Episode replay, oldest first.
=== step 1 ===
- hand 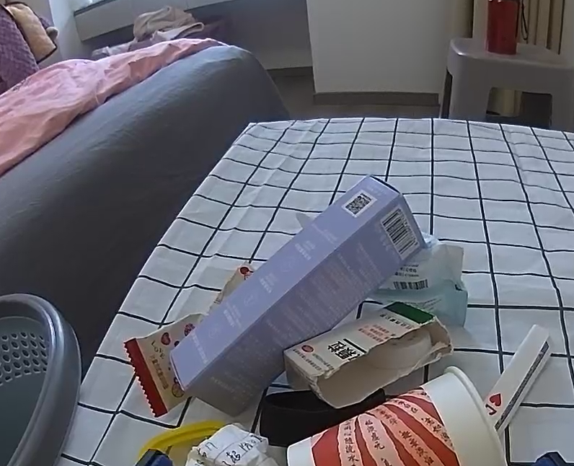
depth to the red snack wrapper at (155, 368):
24 centimeters
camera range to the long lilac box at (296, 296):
22 centimeters
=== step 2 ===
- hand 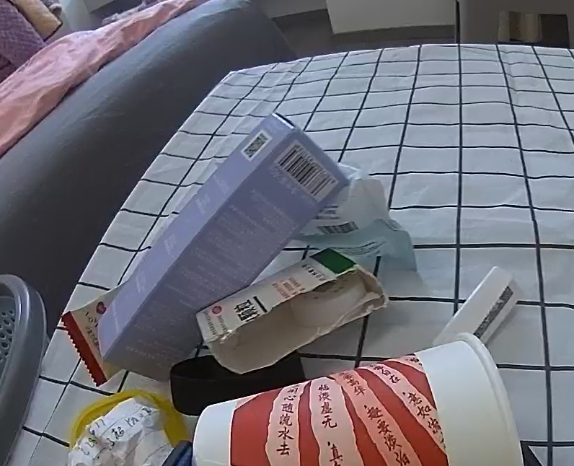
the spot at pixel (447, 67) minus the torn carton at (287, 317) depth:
24 centimeters
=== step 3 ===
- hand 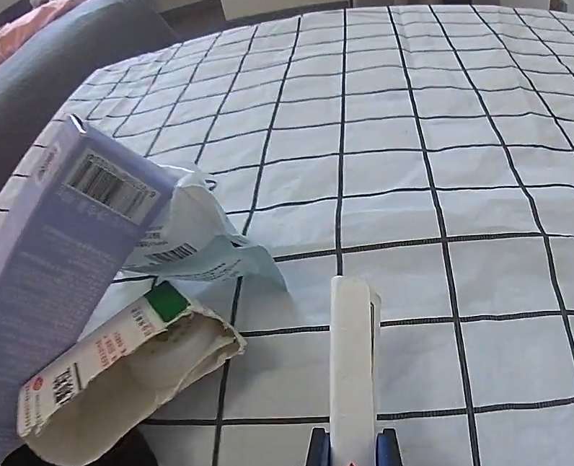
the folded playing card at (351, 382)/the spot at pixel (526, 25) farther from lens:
the spot at pixel (526, 25)
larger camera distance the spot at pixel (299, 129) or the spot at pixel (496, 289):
the spot at pixel (299, 129)
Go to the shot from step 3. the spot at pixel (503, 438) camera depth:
13 centimeters
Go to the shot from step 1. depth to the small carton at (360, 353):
21 centimeters
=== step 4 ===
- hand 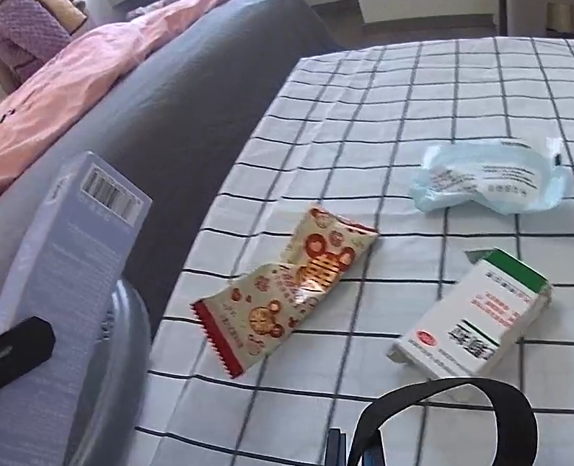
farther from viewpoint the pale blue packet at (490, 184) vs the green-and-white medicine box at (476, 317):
the pale blue packet
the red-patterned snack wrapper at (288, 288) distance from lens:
26 centimeters
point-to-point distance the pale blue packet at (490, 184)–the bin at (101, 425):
27 centimeters
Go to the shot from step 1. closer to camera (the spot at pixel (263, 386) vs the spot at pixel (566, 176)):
the spot at pixel (263, 386)
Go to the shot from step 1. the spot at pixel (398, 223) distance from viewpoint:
22 centimeters
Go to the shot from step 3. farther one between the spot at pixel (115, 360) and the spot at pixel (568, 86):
the spot at pixel (568, 86)
